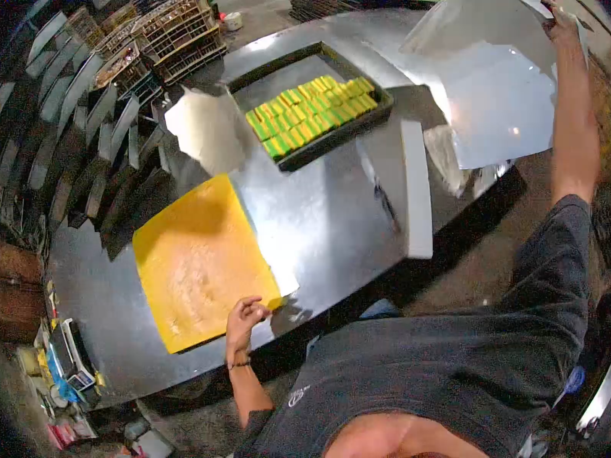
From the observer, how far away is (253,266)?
58.8 centimetres

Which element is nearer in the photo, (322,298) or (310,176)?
(322,298)

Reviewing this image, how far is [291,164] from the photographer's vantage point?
2.173 ft

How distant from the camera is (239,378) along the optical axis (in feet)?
1.28

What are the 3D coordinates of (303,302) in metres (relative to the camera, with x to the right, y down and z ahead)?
(-0.005, 0.189, 0.586)

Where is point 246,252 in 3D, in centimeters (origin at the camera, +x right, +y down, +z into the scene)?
(-15.4, 6.0, 59.9)

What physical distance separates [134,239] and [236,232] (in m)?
0.40

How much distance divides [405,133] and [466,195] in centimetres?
27.2

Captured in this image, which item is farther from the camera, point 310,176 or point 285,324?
point 310,176

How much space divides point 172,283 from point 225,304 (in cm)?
18.7

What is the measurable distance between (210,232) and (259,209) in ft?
0.52

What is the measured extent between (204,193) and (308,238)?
33.5cm

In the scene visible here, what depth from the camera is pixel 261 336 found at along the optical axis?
579 millimetres

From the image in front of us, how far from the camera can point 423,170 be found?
61.2 centimetres

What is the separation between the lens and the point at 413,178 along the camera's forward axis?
2.002 feet

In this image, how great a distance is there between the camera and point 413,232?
22.98 inches

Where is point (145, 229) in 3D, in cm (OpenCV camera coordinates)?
(-52.9, 0.2, 64.4)

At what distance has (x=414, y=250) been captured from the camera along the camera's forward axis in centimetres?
57.5

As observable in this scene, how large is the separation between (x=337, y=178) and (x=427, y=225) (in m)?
0.28

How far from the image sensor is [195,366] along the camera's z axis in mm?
566
